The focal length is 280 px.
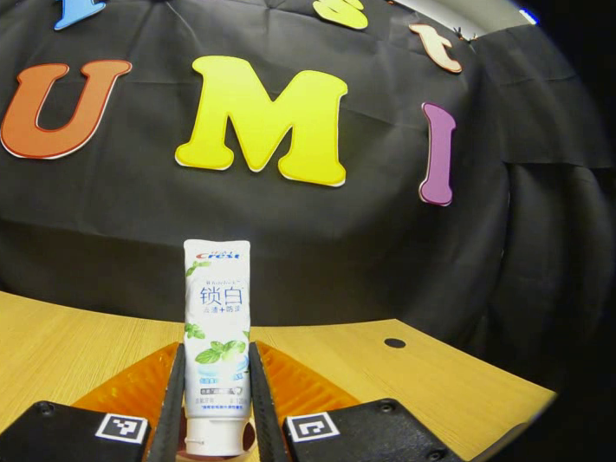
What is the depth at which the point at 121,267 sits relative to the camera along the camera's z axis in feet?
1.323

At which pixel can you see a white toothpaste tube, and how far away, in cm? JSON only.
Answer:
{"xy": [217, 323], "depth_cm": 11.5}

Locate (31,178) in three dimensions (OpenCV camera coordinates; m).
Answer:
(-0.498, -0.122, 0.313)

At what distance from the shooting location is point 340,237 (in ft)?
1.854

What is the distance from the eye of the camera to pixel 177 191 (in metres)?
0.437

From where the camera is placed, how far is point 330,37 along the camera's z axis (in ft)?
1.901

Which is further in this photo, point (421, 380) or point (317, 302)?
point (317, 302)

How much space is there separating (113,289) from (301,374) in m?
0.459

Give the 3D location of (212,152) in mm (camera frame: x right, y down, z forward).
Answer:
(-163, -161, 456)

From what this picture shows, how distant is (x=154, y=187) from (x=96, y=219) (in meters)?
0.127

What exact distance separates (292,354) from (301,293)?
15.5cm

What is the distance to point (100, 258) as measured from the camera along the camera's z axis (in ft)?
1.263

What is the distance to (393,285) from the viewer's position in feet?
2.221

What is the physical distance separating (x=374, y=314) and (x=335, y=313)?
132 mm

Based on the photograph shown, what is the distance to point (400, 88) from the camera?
0.654 meters

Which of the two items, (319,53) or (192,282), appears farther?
(319,53)

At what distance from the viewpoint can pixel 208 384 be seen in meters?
0.094

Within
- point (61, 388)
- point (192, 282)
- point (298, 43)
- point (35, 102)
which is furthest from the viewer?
point (298, 43)
